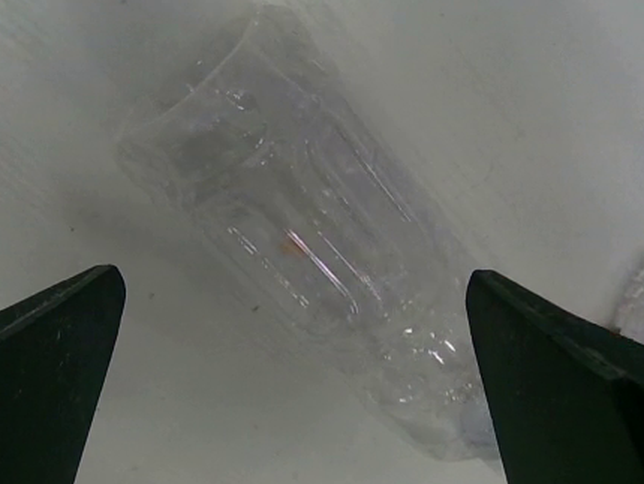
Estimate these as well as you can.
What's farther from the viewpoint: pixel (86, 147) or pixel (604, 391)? pixel (86, 147)
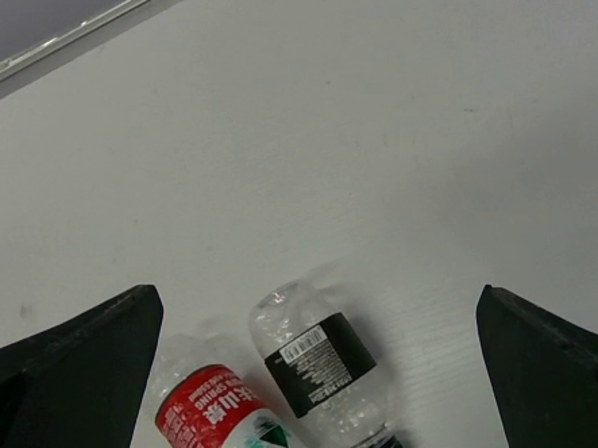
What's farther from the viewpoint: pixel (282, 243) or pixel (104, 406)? pixel (282, 243)
